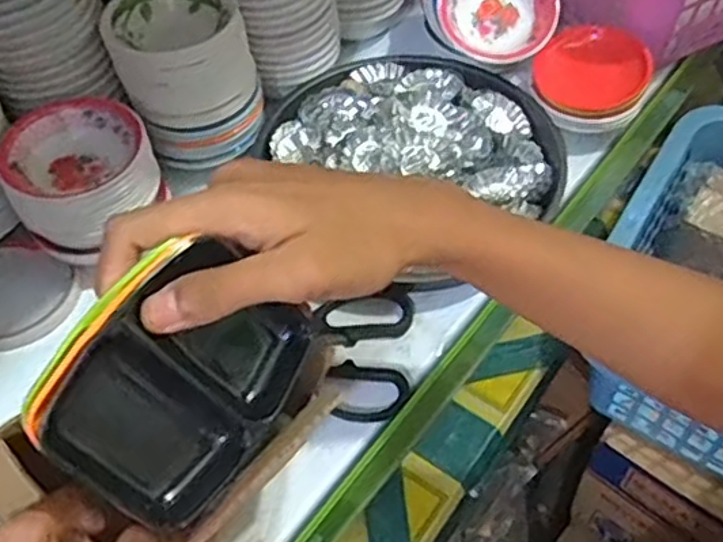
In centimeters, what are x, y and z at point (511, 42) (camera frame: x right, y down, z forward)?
(11.2, -17.0, 57.5)

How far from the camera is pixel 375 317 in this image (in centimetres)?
51.4

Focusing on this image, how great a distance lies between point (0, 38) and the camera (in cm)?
50.5

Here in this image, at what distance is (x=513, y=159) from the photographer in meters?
0.561

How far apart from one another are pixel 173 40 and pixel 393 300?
235 millimetres

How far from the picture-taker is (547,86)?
2.057ft

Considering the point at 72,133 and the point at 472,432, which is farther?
the point at 472,432

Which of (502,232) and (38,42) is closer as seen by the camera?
(502,232)

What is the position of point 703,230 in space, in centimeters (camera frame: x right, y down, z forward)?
(31.1, -3.7, 69.9)

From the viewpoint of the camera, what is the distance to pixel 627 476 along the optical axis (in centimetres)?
69.2

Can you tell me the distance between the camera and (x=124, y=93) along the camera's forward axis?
54.2 cm

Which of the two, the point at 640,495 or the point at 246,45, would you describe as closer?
the point at 246,45

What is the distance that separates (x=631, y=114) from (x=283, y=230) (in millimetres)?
366

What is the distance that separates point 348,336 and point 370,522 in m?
0.156

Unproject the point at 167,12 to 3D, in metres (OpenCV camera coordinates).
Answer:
(-0.131, -0.177, 0.544)

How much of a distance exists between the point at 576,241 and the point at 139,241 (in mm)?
199

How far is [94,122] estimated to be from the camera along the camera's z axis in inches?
20.85

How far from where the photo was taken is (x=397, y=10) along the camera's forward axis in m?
0.681

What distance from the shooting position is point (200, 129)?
1.859ft

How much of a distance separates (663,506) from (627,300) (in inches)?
15.64

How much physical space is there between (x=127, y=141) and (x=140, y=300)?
0.238m

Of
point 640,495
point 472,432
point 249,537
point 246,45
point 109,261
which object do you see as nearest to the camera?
point 109,261

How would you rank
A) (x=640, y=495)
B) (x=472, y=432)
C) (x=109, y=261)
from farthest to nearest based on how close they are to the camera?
(x=640, y=495), (x=472, y=432), (x=109, y=261)
